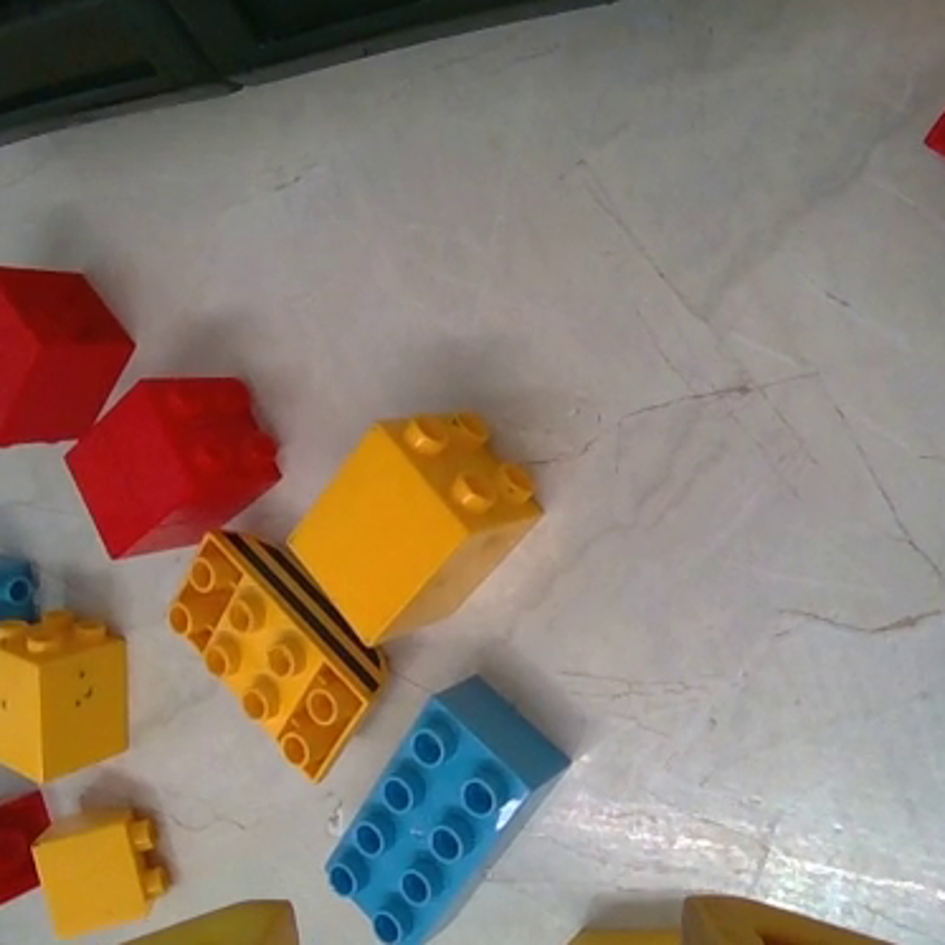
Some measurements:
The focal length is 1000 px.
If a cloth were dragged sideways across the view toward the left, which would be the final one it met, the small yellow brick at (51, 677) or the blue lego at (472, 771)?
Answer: the small yellow brick
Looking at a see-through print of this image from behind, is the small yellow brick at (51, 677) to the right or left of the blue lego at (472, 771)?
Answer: right
